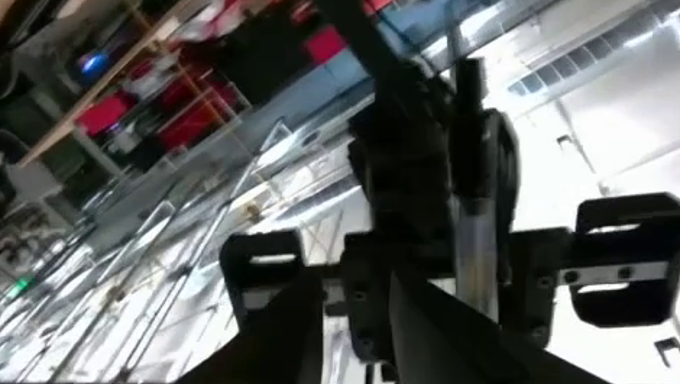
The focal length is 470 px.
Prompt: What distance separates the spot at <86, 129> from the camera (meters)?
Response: 2.524 meters

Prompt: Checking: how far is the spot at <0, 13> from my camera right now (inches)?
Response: 19.7 inches

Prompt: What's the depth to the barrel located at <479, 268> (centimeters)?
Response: 16.2 centimeters

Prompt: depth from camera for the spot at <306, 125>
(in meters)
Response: 5.452 meters

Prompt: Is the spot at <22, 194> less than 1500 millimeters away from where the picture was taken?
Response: no

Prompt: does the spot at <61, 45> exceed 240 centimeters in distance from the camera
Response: yes

